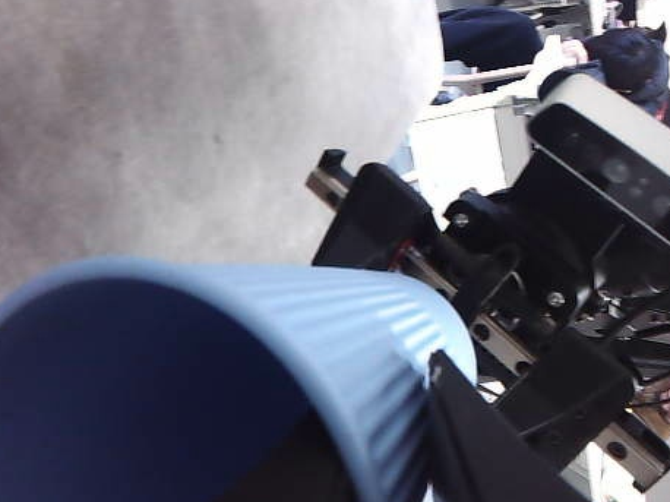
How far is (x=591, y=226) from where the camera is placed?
230 millimetres

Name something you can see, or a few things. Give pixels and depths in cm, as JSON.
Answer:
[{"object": "cup", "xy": [212, 346], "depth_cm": 15.1}]

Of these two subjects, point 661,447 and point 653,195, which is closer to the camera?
point 653,195

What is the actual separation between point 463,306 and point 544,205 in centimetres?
5.3

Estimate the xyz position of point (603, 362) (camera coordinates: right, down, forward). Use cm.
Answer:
(9.3, 3.9, 22.7)

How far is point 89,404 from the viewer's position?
0.129m

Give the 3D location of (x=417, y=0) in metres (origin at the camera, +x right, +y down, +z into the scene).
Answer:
(0.095, -0.290, 0.752)

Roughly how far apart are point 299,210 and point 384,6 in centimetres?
28.3

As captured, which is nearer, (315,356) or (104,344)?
(315,356)

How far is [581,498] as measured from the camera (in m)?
0.075

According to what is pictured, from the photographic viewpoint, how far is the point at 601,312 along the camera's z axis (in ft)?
0.823

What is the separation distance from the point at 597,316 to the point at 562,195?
53 millimetres

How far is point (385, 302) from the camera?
0.390 ft

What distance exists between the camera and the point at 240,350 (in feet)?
0.519

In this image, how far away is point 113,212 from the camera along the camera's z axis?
0.322 m

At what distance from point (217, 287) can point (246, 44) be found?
36.7 centimetres

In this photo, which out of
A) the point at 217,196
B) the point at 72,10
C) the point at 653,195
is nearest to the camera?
the point at 653,195

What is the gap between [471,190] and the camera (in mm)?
264
